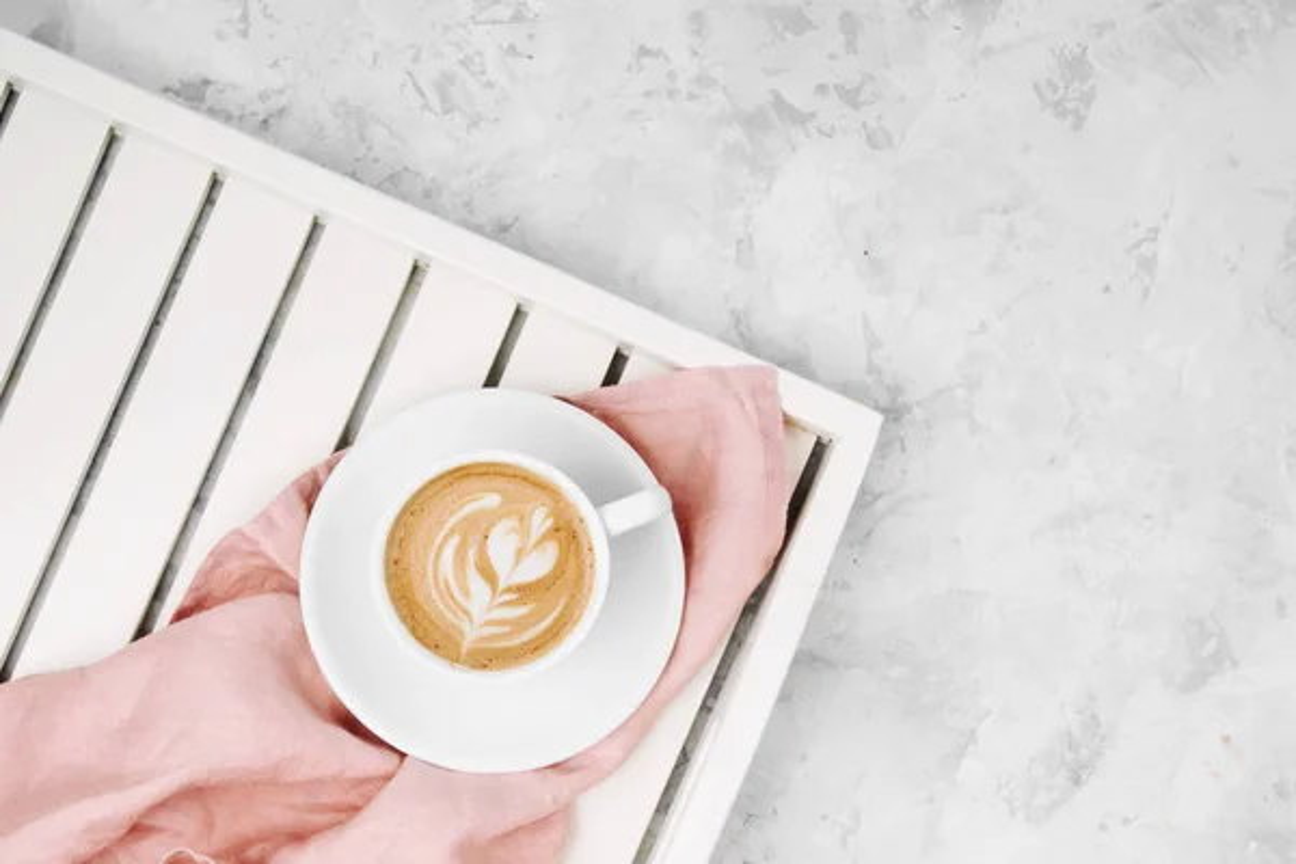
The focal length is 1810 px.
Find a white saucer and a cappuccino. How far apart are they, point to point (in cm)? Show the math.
White saucer: at (461, 698), depth ≈ 72.7 cm
Cappuccino: at (489, 567), depth ≈ 70.2 cm
Difference across the image ≈ 5.6 cm
Depth difference = 72.7 − 70.2 = 2.5 cm
Total distance = √(difference across the image² + depth difference²) = √(5.6² + 2.5²) = 6.1 cm
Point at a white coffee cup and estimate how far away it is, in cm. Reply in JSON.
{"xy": [595, 528], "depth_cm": 68.8}
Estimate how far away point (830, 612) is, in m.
0.83
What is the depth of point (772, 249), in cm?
84.3
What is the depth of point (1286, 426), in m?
0.85
